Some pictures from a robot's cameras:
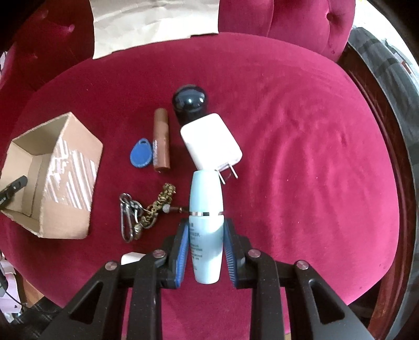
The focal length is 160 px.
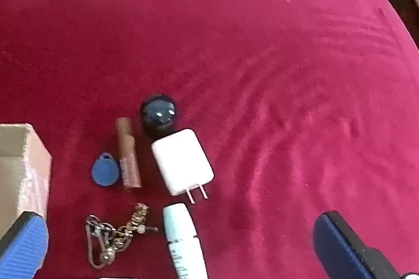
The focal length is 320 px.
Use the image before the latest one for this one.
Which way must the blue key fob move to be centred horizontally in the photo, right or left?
right
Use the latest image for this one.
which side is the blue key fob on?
left
